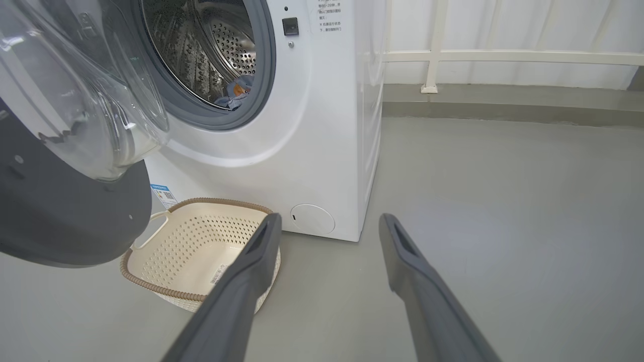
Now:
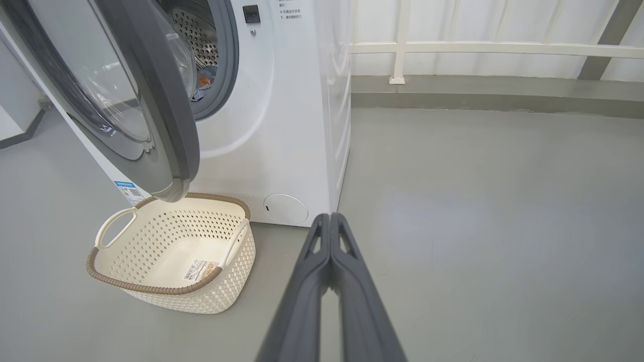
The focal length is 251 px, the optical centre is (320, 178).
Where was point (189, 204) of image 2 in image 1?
[219, 210]
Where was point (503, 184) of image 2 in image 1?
[545, 202]
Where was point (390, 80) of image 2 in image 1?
[422, 89]
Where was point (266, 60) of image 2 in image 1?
[302, 71]
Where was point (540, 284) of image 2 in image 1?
[586, 316]
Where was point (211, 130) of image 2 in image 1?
[243, 139]
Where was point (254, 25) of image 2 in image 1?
[292, 37]
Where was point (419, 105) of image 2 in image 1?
[451, 115]
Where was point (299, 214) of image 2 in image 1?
[325, 225]
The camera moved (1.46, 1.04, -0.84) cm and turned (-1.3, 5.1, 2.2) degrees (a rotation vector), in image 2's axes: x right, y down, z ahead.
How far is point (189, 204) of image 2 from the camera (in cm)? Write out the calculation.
Match in image 1: (219, 210)
Lens distortion: small
With the camera's turn undone = (219, 210) rotated by (1.3, -5.1, -2.2) degrees = (194, 210)
Disparity in y = 210 - 204 = 6 px, too small to triangulate
Depth by eye ≈ 56.4 cm
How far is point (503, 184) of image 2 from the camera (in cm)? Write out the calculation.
Match in image 1: (545, 202)
Lens distortion: too large to triangulate
Depth by eye ≈ 68.6 cm
